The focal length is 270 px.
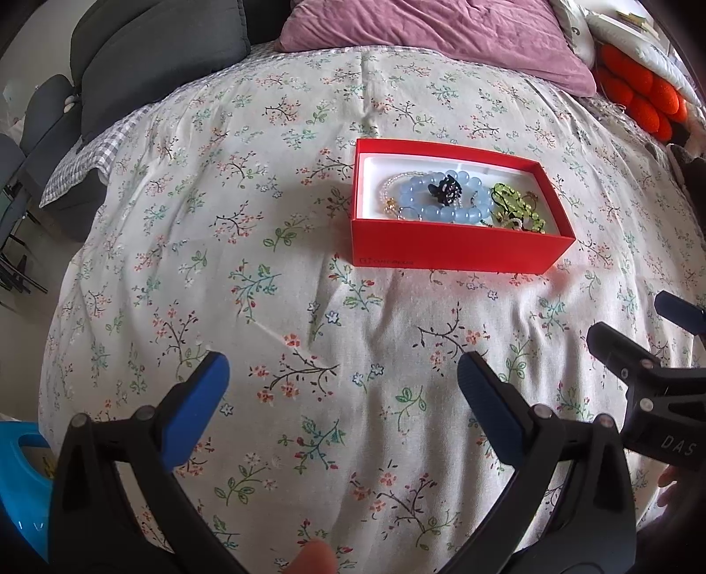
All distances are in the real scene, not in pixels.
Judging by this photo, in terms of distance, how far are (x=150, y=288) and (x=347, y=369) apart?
210 mm

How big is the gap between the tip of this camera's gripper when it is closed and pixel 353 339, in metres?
0.053

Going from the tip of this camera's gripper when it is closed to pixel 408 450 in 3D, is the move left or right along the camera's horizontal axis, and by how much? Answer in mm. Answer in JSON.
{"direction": "right", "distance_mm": 43}

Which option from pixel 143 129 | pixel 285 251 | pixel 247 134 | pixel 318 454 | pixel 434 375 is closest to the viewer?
pixel 318 454

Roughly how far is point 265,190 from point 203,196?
7.9cm

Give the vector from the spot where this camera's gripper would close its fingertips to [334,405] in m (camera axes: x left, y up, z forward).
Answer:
(0.004, -0.048, 0.032)

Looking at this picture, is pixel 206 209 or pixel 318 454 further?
pixel 206 209

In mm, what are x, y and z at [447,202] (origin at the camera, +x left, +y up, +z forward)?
(-80, 56, 188)

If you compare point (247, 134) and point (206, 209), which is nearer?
point (206, 209)

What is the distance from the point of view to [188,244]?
0.240m

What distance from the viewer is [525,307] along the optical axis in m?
0.181

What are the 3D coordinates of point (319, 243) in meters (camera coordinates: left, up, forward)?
(0.018, 0.028, 0.218)

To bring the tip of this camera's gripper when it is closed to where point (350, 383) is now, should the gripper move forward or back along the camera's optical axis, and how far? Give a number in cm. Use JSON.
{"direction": "forward", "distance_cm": 3.9}

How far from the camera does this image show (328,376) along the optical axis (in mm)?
171

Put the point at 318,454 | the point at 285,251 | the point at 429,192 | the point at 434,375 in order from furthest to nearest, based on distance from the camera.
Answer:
the point at 285,251, the point at 429,192, the point at 434,375, the point at 318,454

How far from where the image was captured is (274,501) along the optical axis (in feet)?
0.416

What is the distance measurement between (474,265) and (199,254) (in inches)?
9.52

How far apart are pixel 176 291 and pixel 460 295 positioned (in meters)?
0.243

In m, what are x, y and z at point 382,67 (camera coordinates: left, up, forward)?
(-0.063, 0.323, 0.321)

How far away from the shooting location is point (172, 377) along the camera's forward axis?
174 mm

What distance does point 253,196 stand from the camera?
0.843 feet

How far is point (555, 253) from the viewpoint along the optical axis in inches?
6.63

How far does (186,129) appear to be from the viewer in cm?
35.6

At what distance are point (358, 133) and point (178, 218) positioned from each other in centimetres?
23.3

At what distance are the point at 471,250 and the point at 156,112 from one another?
2.117ft

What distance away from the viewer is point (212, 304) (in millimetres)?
204

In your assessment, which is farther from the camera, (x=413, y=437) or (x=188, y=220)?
(x=188, y=220)
